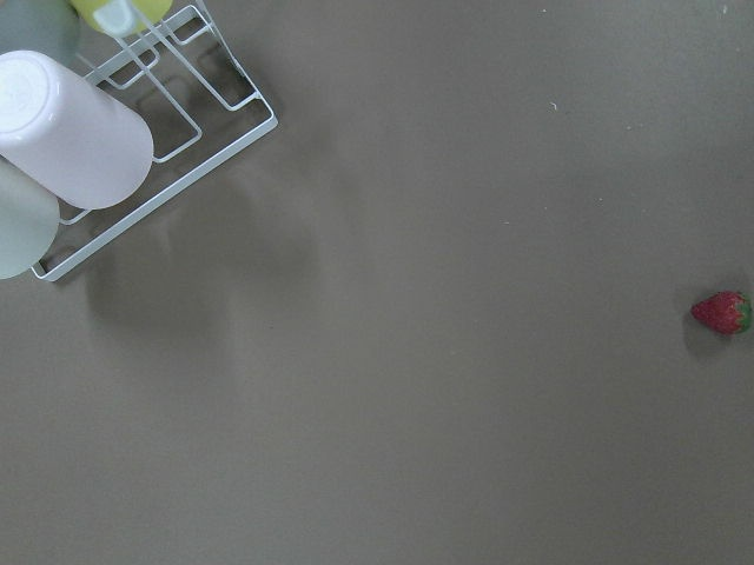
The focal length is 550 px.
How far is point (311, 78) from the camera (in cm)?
46.1
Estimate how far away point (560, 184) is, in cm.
42.9
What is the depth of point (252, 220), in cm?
44.0
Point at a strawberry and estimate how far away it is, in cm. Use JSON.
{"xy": [721, 312], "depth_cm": 37.8}
